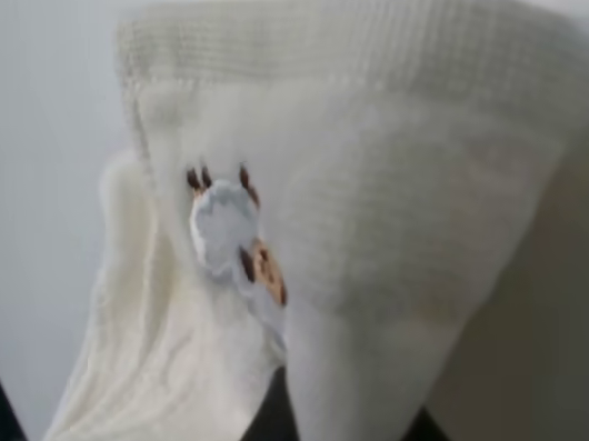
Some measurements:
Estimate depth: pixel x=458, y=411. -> 5.8 inches.
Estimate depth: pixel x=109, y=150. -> 11.2 inches.
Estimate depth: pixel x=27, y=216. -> 15.2 inches.
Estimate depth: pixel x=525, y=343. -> 5.2 inches.
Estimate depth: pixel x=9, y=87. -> 15.0 inches.
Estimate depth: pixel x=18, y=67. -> 14.4 inches.
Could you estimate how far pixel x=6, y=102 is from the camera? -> 15.4 inches.
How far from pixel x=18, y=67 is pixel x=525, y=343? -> 12.5 inches.
